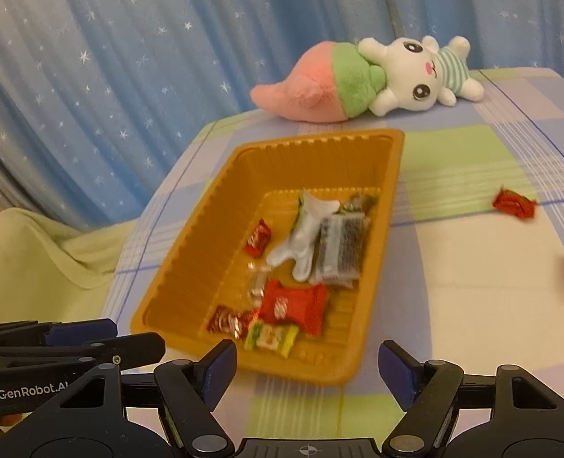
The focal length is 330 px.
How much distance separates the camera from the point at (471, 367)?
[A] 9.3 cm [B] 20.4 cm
[B]
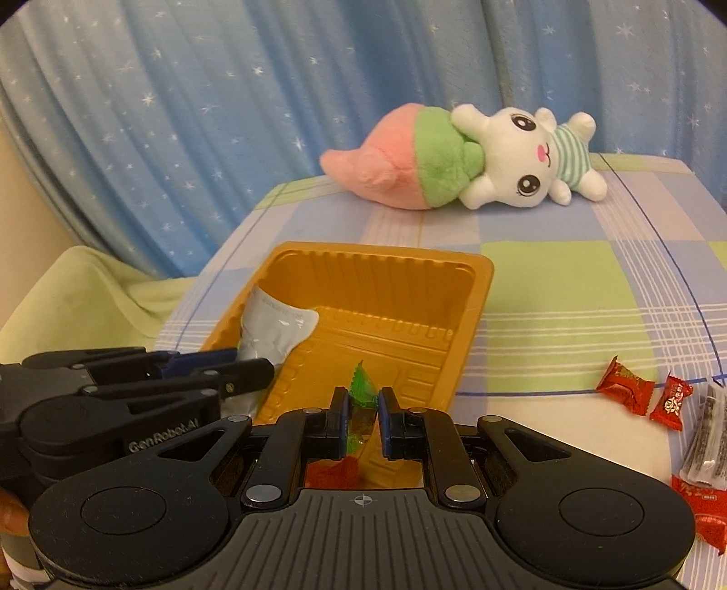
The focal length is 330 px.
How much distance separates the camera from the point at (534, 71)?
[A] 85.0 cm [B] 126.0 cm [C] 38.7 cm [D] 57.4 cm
[C]
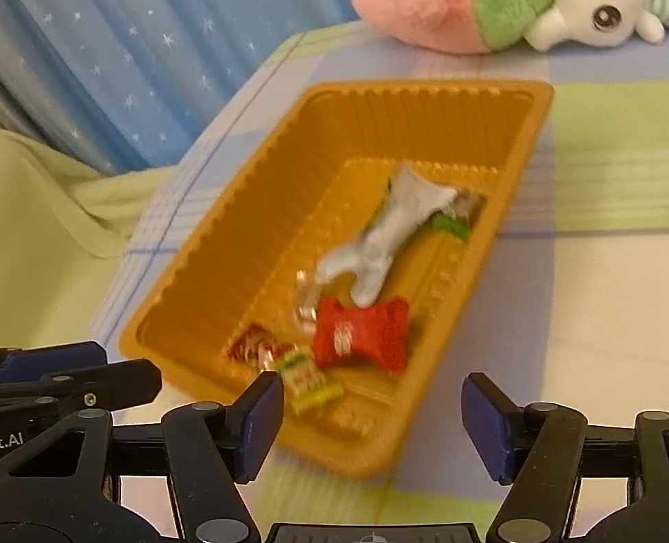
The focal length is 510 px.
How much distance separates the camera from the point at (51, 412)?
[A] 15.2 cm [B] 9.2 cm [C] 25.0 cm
[A]
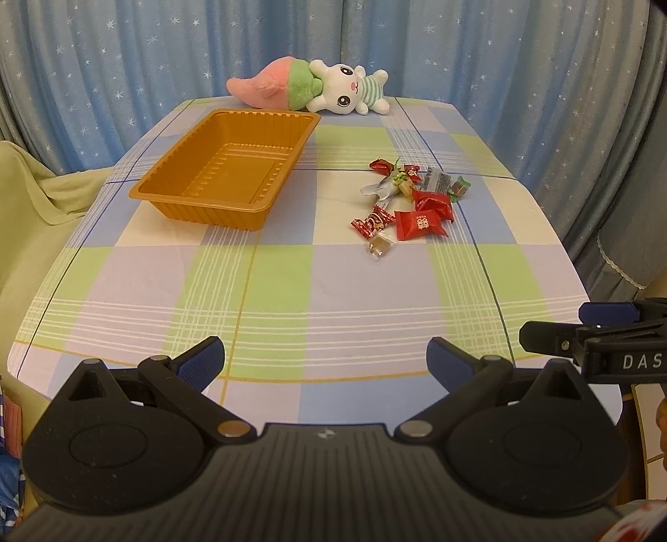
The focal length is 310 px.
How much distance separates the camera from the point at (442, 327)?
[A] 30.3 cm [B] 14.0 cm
[A]
